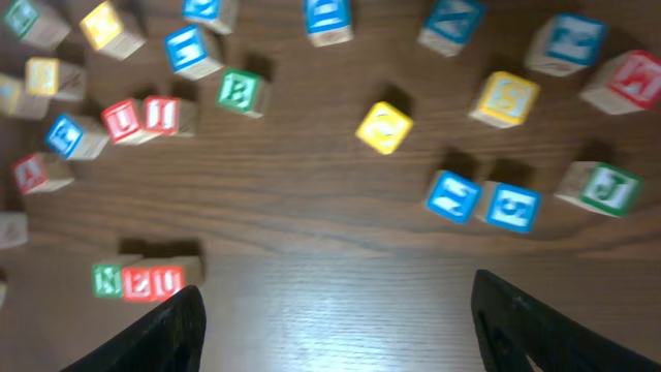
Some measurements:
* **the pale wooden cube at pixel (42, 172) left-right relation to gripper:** Left
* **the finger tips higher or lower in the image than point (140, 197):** Lower
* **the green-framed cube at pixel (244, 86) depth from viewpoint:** 26 centimetres
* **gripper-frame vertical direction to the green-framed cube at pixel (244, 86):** Up
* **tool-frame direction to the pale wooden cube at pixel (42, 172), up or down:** Down
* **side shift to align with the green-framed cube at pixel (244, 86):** 7 centimetres left
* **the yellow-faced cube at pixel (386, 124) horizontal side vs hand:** Right
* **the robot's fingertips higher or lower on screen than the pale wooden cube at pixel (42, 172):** Lower
